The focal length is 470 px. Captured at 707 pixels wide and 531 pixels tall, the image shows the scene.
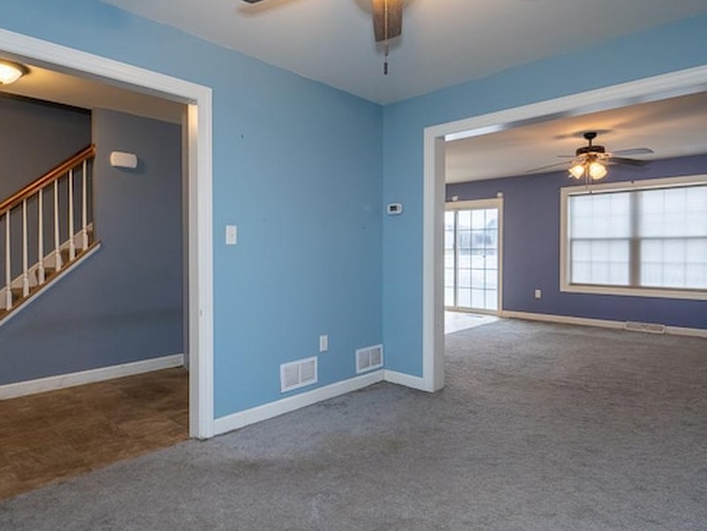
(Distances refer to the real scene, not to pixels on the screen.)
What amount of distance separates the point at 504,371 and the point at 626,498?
7.82 feet

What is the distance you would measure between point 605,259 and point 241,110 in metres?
6.47

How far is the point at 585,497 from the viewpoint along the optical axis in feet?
7.68

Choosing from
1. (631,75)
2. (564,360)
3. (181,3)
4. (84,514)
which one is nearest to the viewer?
(84,514)

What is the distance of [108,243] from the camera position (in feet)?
14.2

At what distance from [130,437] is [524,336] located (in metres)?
5.22

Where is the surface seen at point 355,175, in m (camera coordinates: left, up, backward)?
(-0.01, 0.77, -4.02)

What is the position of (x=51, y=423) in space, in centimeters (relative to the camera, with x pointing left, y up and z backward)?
(210, -109, -321)

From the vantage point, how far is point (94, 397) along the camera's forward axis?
3.77 m

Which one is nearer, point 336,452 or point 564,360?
point 336,452

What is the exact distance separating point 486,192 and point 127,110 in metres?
6.41

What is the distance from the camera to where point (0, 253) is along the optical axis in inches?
187

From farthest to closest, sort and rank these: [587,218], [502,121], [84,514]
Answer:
1. [587,218]
2. [502,121]
3. [84,514]

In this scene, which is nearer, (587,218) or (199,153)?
(199,153)

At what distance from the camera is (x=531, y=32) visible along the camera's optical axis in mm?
2903

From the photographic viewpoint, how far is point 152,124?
457 centimetres

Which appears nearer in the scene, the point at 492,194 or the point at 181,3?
the point at 181,3

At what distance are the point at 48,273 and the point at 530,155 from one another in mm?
5998

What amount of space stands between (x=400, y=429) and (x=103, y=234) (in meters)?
3.17

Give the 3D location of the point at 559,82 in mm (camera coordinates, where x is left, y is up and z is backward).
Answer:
(-1405, 1252, -3266)

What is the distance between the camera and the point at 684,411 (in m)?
3.59

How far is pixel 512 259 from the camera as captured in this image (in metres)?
8.47

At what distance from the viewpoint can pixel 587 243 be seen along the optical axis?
25.2 ft
